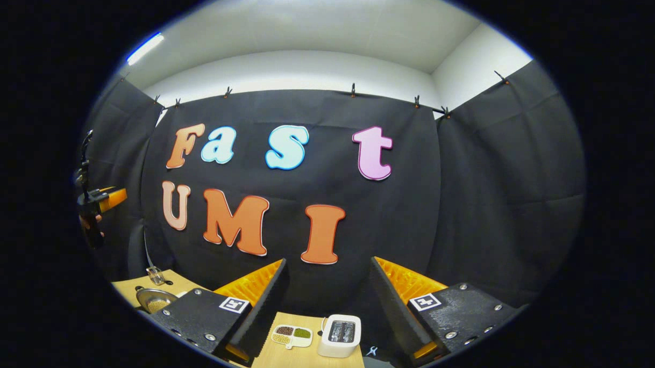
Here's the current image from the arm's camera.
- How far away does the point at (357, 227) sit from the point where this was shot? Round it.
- 70 cm
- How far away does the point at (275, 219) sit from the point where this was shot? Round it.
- 70 cm
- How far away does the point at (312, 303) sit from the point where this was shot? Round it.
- 63 cm
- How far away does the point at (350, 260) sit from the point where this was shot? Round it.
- 67 cm
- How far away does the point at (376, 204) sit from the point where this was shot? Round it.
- 72 cm
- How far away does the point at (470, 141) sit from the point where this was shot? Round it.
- 63 cm
